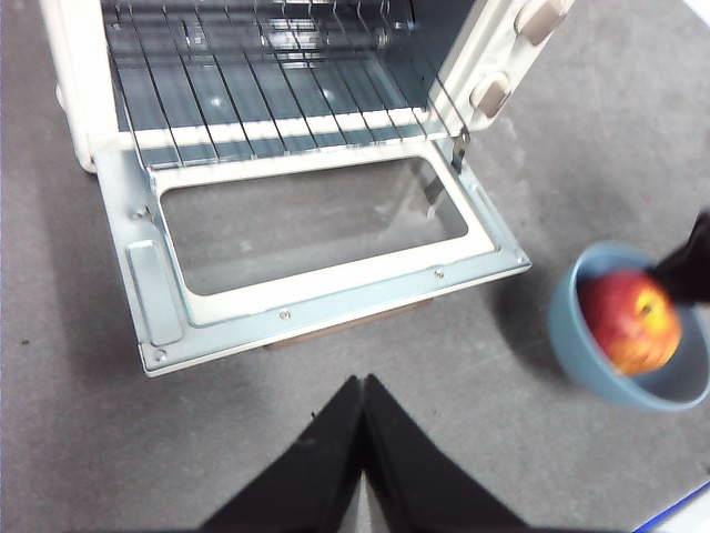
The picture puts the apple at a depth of 373 mm.
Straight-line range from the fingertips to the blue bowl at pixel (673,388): 348 mm.
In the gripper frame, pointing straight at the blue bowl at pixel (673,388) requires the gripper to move down.
